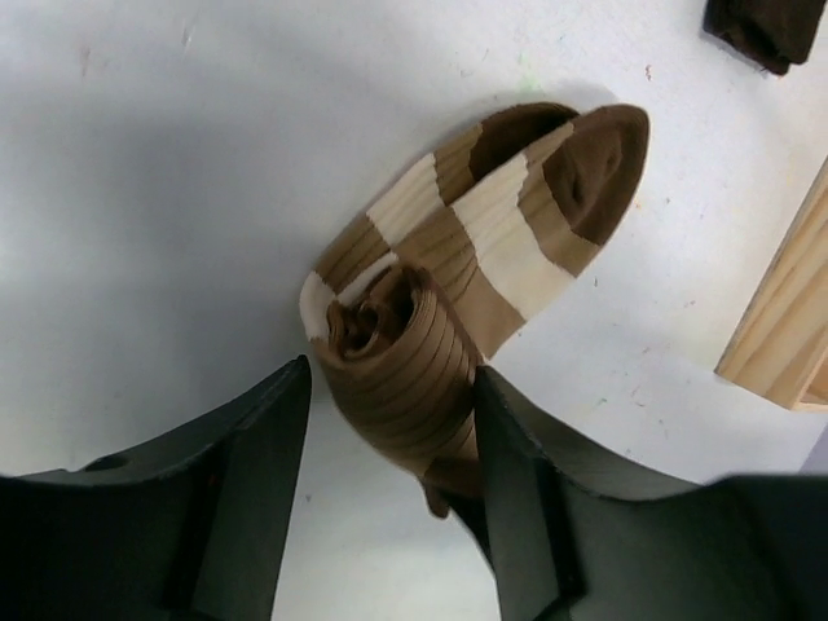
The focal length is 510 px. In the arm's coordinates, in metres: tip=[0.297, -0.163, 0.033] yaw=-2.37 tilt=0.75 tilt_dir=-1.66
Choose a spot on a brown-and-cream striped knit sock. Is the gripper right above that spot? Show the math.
Brown-and-cream striped knit sock: at (496, 220)
Where the gripper would land: (392, 373)
Offset right in the picture ≈ 0.043 m
Offset up in the picture ≈ 0.039 m
Picture right, in the arm's axes = (cos(yaw), sin(yaw)) = (cos(-2.37), sin(-2.37)) = (-0.717, -0.697)
Picture up, in the arm's axes = (-sin(yaw), cos(yaw)) = (0.697, -0.717)
Move = offset right × picture right + offset up × picture up = 0.043 × (-0.717, -0.697) + 0.039 × (0.697, -0.717) = (-0.004, -0.058) m
Target = tip + move = (0.297, -0.163) + (-0.004, -0.058) = (0.293, -0.221) m
Length of the move = √((-0.004)² + (-0.058)²) = 0.058 m
Lined up (within 0.02 m)? 0.058 ≥ 0.02, so no
